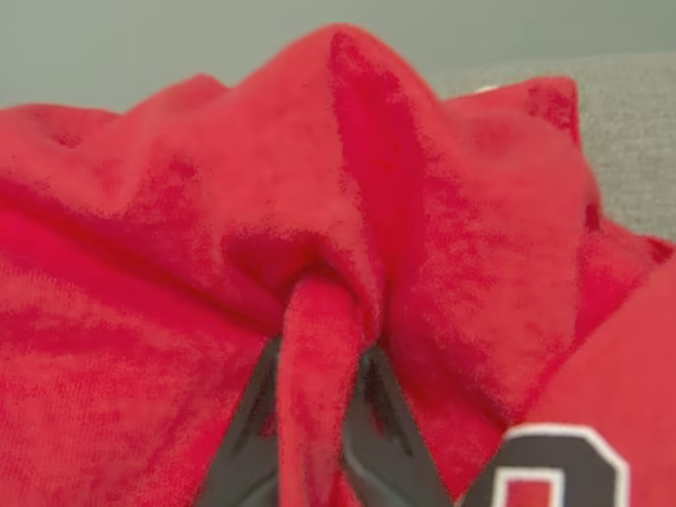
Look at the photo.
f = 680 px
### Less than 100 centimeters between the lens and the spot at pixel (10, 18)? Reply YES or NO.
YES

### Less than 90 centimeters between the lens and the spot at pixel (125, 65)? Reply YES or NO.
YES

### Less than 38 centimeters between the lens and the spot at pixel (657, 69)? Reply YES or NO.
YES

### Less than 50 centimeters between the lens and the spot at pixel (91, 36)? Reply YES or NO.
NO

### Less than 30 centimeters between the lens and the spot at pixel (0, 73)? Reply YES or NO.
NO

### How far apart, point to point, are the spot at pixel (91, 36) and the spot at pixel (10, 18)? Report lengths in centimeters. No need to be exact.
About 8 centimeters.

